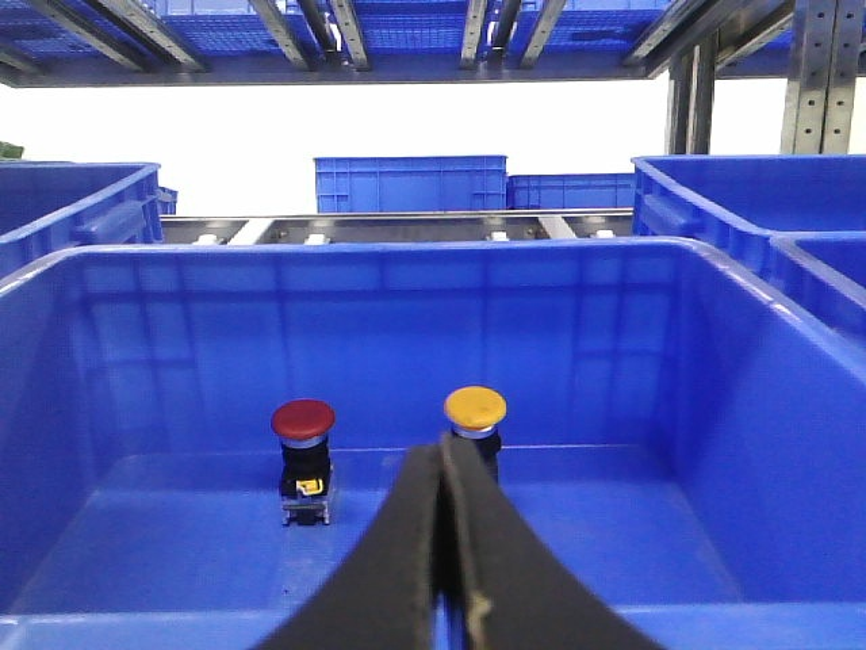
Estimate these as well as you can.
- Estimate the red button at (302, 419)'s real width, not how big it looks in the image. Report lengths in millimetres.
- 37 mm
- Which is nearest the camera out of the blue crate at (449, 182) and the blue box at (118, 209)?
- The blue box
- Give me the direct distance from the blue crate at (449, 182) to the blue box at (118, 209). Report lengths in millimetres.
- 805 mm
